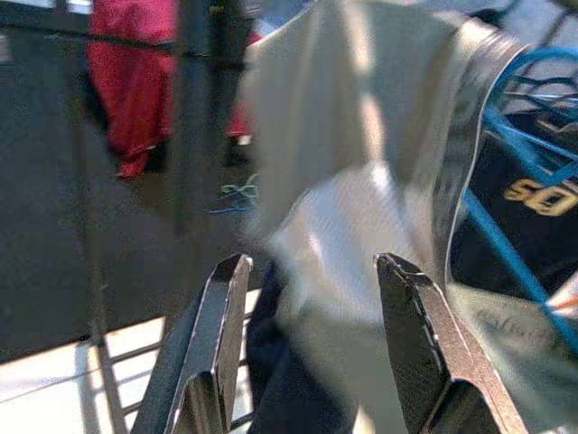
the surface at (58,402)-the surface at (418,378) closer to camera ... The surface at (418,378)
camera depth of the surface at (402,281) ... 0.088 m
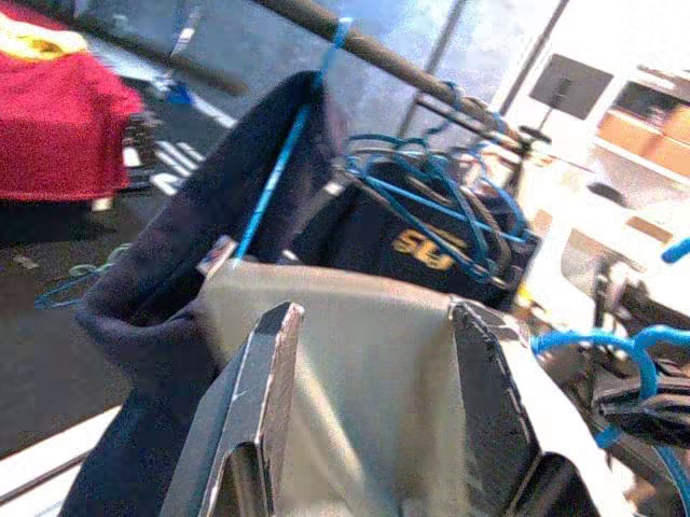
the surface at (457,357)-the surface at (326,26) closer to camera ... The surface at (457,357)
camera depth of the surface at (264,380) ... 0.075 m
